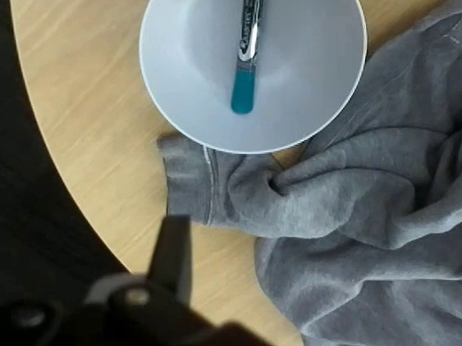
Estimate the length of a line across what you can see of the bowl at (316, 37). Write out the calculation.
Real size ≈ 17.1 cm
Edges: (139, 44), (367, 44)
Size in the image = 367 − 139 = 228 px
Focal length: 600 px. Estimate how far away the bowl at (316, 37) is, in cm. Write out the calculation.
Distance from the camera = focal length × real size / size in the image = 600 × 17.1 / 228 = 45.0 cm
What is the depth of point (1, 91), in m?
1.267
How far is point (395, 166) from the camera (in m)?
0.554
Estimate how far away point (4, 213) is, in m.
1.421
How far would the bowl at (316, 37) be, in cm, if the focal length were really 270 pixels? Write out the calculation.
Distance from the camera = focal length × real size / size in the image = 270 × 17.1 / 228 = 20.2 cm
